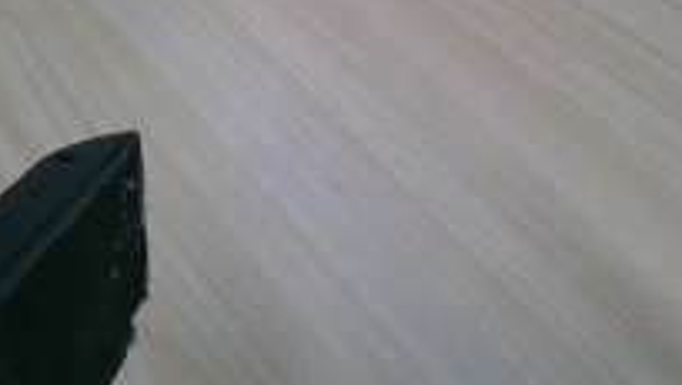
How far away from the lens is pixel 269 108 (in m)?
0.18

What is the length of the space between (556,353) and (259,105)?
0.09 meters

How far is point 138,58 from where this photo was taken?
188mm

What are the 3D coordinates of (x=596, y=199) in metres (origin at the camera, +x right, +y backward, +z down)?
(0.061, -0.173, 0.001)

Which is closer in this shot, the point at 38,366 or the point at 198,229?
the point at 38,366

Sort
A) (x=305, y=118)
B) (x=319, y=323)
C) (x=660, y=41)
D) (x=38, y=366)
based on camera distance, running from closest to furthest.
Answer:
1. (x=38, y=366)
2. (x=319, y=323)
3. (x=305, y=118)
4. (x=660, y=41)

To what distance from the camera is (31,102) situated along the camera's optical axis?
0.18 meters

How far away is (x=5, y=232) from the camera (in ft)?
0.23

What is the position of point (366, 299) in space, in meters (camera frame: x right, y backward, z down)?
(0.005, -0.156, 0.022)

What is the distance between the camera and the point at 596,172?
177mm

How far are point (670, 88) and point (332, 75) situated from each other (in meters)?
0.09

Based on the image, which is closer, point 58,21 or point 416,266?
point 416,266

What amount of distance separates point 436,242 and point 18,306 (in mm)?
110

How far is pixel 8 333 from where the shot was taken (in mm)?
65

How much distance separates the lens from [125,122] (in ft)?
0.58

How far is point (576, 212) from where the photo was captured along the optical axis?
17.1 centimetres

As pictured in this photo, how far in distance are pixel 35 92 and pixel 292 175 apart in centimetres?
6.8

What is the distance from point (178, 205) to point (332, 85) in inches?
2.01

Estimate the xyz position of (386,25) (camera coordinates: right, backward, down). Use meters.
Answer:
(0.013, -0.200, -0.047)

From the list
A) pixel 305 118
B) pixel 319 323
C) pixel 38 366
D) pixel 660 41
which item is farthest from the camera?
pixel 660 41

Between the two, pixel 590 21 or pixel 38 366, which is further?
pixel 590 21

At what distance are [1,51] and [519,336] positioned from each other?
0.14 m

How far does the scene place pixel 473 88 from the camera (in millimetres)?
190
